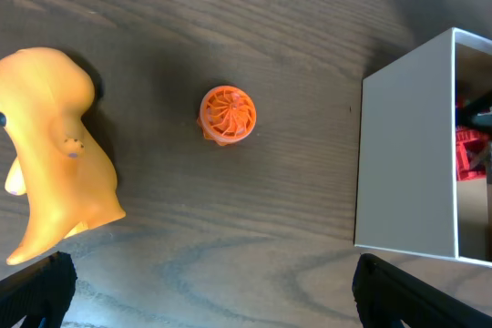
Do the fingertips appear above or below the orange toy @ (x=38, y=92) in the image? below
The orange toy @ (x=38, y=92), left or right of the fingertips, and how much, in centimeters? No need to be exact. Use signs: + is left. +11
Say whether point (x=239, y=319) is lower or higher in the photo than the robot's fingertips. lower
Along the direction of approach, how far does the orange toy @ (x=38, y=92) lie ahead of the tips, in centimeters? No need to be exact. 12
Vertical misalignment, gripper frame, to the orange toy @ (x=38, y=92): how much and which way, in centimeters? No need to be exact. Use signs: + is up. +3
